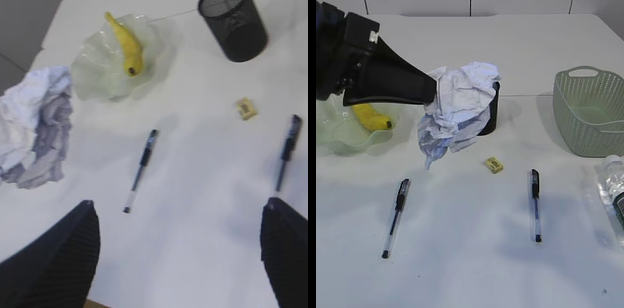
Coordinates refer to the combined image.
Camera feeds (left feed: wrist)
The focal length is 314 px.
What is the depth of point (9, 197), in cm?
70.8
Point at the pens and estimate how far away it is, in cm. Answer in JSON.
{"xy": [142, 168], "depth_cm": 54.2}
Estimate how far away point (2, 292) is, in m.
0.064
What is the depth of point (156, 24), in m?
0.707
